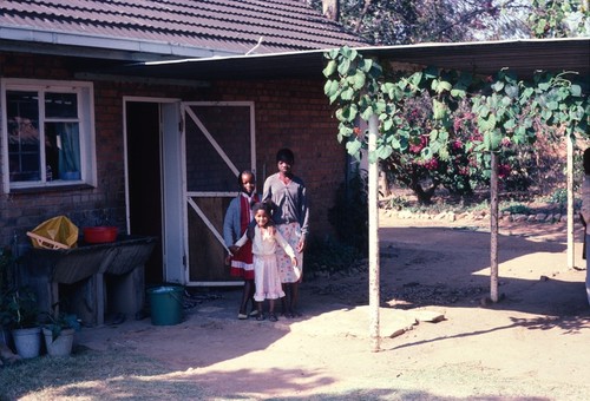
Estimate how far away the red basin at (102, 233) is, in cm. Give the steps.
Edges: (82, 235), (118, 233)
Real size ≈ 36.0 cm
Apparent size = √((118 - 82)² + (235 - 233)²) = 36 px
Focal length ≈ 820 px
Depth = focal length × real size / apparent size = 820 × 36.0 / 36 = 820.0 cm
